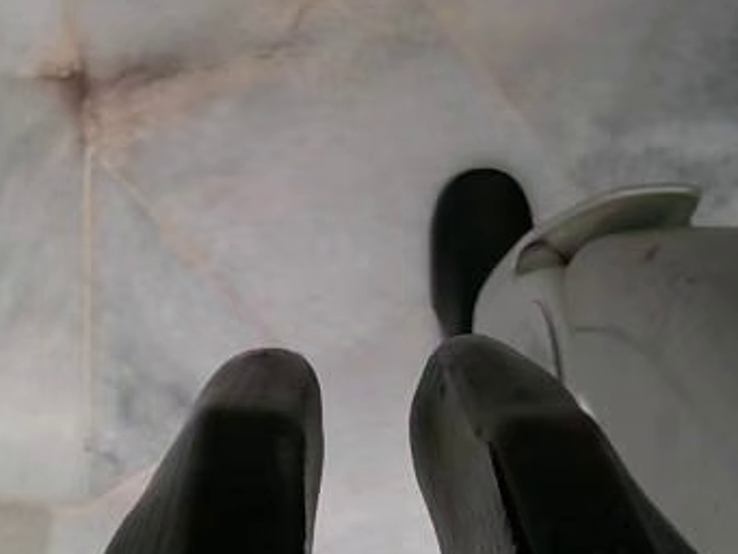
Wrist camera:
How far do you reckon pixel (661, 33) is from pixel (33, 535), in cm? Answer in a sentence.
The straight-line distance between pixel (661, 33) and pixel (33, 535) is 59.6 cm.

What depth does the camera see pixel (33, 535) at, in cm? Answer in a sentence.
Pixel (33, 535) lies at roughly 67.0 cm from the camera.

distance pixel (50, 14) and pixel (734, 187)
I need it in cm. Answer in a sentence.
The estimated distance from pixel (734, 187) to pixel (50, 14) is 50.1 cm.

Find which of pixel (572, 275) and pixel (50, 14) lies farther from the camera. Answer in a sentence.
Of the two, pixel (572, 275) and pixel (50, 14), the farther is pixel (50, 14).

